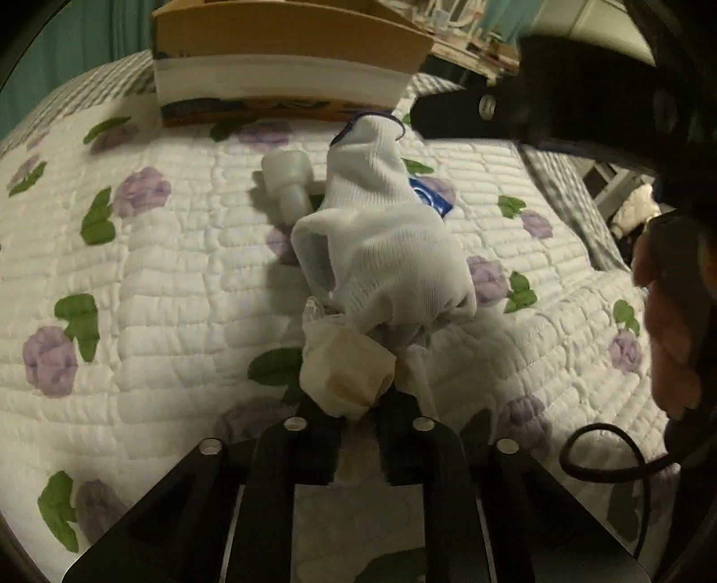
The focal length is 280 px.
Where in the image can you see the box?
(287, 50)

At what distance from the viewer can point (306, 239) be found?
0.12 metres

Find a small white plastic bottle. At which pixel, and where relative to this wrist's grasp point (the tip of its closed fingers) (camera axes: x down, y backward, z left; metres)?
(287, 184), offset (-0.104, -0.020, 0.040)

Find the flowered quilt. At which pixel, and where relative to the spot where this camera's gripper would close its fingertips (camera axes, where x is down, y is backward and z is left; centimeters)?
(148, 278), offset (-4.7, 1.6, 10.8)

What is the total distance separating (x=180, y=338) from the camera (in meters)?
0.11

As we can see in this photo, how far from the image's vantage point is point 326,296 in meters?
0.12

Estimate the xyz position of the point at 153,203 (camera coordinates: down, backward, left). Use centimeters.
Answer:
(-6.1, -12.9, 12.5)

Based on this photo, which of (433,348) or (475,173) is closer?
(433,348)

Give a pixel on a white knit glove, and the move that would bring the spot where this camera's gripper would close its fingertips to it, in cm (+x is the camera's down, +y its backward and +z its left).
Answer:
(386, 251), offset (-5.4, 2.7, -1.2)

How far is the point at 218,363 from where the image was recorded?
0.11 meters

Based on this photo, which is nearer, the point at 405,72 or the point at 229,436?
the point at 229,436

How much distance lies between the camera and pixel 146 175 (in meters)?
0.13

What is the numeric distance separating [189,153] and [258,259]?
4.42 inches

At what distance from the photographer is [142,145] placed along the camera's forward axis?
14.0 cm

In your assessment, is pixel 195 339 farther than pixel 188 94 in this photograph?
No

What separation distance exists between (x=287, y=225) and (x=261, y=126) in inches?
4.51

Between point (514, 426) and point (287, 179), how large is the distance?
190mm

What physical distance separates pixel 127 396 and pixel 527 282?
0.26m

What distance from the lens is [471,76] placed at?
1566 millimetres

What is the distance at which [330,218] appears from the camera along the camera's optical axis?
0.12m

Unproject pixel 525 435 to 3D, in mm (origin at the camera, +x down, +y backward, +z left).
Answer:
(73, -117, -92)
